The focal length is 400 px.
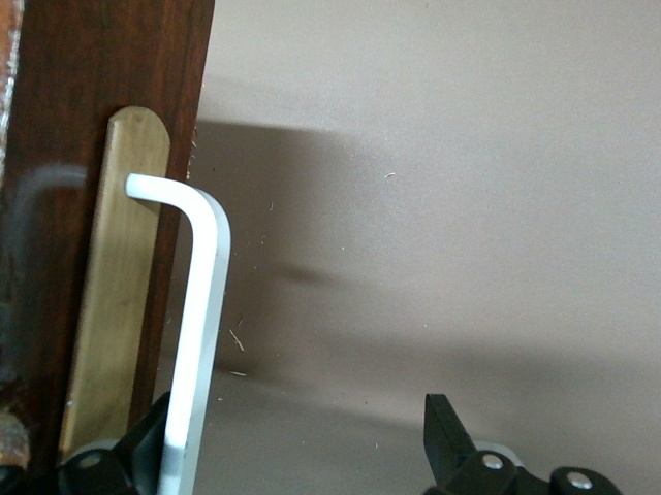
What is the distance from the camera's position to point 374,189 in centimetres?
26.1

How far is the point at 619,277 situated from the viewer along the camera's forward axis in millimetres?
235

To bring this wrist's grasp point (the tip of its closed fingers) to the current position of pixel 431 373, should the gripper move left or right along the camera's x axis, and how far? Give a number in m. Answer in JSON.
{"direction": "right", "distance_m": 0.073}

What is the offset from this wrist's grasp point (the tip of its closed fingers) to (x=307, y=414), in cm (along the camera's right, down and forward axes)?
(-0.7, 4.7, 10.5)

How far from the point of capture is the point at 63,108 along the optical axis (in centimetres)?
10.2

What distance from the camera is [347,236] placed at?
0.866ft

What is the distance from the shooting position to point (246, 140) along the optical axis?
27.6cm

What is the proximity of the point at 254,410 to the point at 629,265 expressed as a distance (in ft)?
0.835

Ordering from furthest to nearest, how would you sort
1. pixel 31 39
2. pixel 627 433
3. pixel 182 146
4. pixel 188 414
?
pixel 627 433 > pixel 182 146 > pixel 188 414 > pixel 31 39

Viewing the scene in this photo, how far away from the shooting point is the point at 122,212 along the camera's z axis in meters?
0.121

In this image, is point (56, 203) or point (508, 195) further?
point (508, 195)

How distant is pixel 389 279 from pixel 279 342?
0.087m

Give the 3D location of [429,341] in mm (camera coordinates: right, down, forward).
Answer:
(61, 58, 255)

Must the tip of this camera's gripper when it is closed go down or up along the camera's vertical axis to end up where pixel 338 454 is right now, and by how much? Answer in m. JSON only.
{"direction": "down", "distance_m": 0.073}

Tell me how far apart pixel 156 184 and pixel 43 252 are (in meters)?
0.034

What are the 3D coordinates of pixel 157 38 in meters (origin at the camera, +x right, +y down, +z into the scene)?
(-0.057, -0.069, 0.128)

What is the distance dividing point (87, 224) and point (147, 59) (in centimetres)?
5.5

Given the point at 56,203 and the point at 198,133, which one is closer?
the point at 56,203

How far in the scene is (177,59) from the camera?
138mm

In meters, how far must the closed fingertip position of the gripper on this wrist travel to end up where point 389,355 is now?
0.106

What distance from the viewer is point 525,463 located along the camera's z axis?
0.244m

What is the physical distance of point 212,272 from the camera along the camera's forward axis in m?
0.110

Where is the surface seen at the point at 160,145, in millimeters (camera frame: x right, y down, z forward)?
(-57, -35, 131)

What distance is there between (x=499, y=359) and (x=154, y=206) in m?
0.215

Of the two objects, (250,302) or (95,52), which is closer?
(95,52)

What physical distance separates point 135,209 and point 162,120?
3.4 cm

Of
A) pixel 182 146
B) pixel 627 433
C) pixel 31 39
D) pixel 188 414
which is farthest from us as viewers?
pixel 627 433
